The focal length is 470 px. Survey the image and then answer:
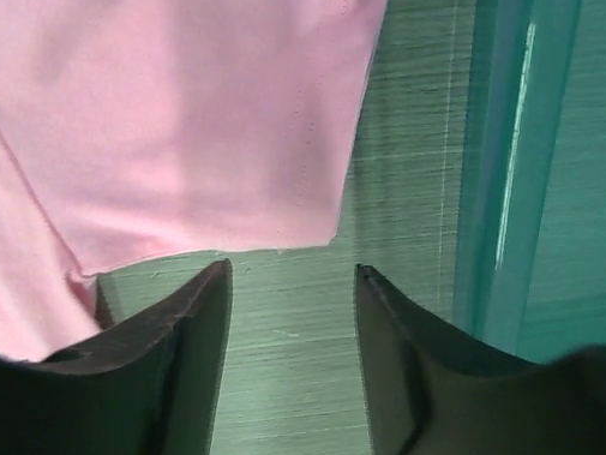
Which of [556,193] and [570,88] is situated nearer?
[570,88]

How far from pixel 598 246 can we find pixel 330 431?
6.53 inches

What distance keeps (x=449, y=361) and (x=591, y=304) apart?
0.20 meters

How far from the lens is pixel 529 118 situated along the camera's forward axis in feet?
0.60

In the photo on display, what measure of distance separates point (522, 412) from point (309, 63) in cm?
14.3

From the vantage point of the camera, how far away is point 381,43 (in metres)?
0.17

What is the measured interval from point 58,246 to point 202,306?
0.382ft

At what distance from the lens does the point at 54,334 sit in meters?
0.21

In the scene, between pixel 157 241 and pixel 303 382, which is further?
pixel 303 382

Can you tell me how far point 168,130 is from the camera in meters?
0.17

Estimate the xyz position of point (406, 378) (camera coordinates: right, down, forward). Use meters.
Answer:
(0.017, 0.025, 0.079)

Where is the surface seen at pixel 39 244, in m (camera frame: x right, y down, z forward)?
(-0.109, 0.007, 0.191)

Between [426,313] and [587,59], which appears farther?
[587,59]

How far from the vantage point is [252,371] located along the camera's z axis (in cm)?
23.7

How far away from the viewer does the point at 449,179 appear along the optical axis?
0.20 m

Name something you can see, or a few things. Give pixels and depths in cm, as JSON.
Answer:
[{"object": "sleeve hem", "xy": [213, 169], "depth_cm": 18.2}]

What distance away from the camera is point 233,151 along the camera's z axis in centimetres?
17.9

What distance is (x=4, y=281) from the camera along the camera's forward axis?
0.20m
